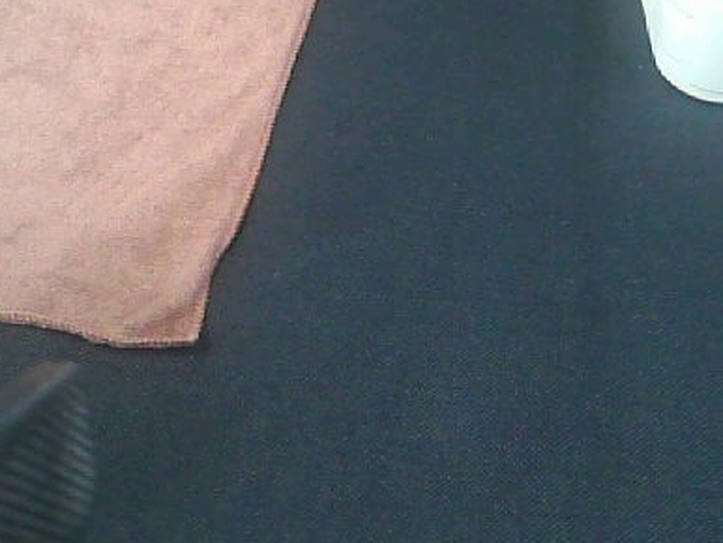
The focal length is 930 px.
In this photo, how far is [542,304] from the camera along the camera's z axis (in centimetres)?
40.1

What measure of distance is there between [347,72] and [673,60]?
16.7cm

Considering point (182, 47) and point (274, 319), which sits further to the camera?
point (182, 47)

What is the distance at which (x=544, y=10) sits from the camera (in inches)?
19.88

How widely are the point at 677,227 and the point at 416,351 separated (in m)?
0.136

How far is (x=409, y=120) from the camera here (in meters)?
0.462

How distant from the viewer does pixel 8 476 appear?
0.102 metres

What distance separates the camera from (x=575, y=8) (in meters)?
0.505

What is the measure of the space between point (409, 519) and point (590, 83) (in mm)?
244

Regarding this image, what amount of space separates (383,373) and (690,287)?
139 millimetres

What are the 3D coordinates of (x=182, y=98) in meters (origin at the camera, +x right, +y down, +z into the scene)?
(-0.090, -0.088, 0.476)

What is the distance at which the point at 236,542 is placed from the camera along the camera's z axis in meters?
0.352

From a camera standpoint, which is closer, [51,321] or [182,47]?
[51,321]

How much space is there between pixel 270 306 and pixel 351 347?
0.131 ft

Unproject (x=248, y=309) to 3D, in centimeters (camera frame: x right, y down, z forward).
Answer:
(-4.8, 1.6, 40.5)

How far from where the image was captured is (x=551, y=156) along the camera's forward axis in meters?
0.446

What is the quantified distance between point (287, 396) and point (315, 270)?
6.0 centimetres

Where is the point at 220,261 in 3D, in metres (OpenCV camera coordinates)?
(-0.062, -0.005, 0.420)

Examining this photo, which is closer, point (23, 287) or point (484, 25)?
point (23, 287)

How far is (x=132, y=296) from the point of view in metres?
0.410

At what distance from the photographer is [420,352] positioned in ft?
1.281
